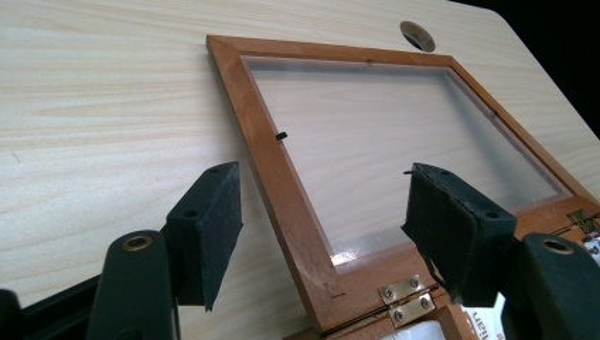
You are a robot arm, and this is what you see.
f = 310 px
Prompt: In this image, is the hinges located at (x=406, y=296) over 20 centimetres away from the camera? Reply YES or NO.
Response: NO

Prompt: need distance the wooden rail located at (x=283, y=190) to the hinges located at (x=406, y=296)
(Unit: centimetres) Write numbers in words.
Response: seven centimetres

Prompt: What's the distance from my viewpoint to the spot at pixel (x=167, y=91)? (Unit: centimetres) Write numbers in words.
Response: nineteen centimetres

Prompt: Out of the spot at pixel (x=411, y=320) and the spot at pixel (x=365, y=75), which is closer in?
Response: the spot at pixel (x=411, y=320)

